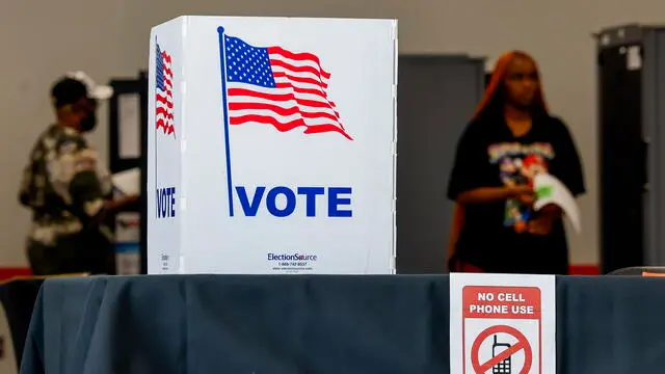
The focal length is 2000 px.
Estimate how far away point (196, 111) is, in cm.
387.1
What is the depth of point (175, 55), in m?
3.916
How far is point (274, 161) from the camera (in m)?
3.876
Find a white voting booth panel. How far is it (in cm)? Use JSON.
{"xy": [272, 145], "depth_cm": 387.7}
